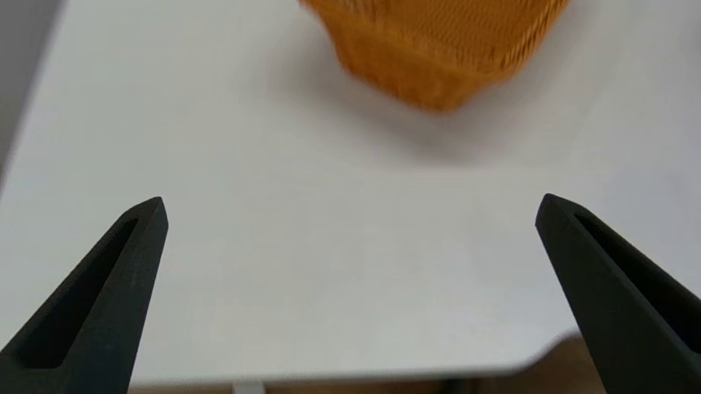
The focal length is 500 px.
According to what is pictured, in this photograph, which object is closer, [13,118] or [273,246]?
[273,246]

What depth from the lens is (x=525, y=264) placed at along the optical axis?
1.270ft

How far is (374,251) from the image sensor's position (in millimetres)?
384

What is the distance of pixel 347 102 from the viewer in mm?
467

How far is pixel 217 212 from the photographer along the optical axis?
1.289ft

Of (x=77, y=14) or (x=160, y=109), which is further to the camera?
(x=77, y=14)

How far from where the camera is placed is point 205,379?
32.1cm

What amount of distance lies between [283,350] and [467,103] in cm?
28.6

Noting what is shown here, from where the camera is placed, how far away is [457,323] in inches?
14.00

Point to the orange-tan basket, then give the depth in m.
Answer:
(445, 20), 0.528 m

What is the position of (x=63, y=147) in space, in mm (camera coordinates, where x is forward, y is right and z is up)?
(417, -250, 43)

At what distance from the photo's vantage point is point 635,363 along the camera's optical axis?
3.40 inches

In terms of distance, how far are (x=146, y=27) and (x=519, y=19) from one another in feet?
1.254

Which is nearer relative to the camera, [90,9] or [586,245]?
[586,245]

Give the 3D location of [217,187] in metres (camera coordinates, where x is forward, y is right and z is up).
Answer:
(0.405, -0.110, 0.007)

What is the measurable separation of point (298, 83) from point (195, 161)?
0.127 meters

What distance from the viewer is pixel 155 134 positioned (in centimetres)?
43.2

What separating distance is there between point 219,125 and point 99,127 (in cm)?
10.6
